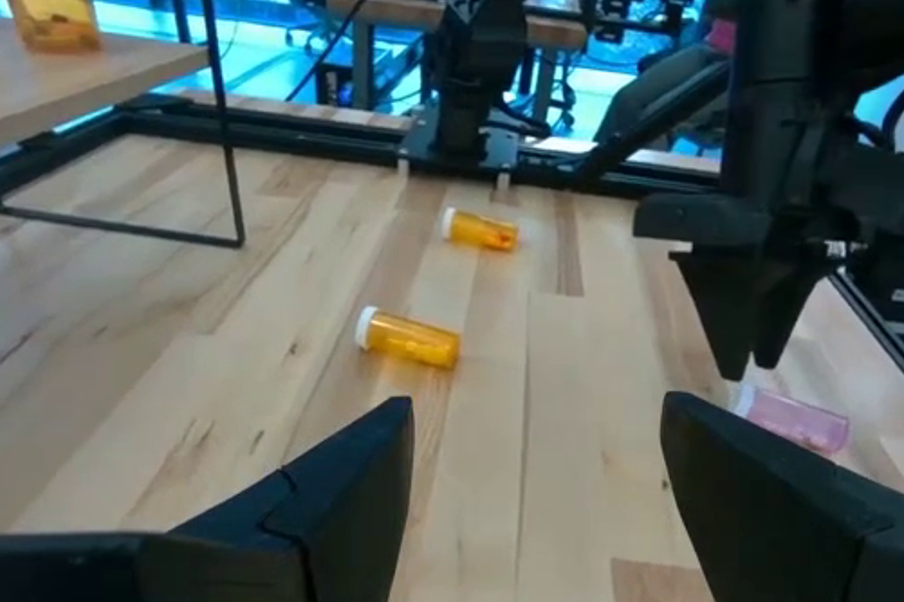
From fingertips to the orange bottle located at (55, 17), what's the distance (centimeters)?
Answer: Estimated at 37.4cm.
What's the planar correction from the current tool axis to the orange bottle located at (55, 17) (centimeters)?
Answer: Go 24.8cm left and 10.4cm up.
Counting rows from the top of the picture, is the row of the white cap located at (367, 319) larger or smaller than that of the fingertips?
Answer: The row number is smaller for the white cap located at (367, 319).
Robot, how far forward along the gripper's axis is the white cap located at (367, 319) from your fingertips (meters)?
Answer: The white cap located at (367, 319) is 0.242m ahead.
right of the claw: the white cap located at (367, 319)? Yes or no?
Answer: No.
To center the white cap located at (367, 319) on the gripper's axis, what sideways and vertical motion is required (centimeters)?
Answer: It's 8.3cm left and 6.8cm down in the gripper's frame.
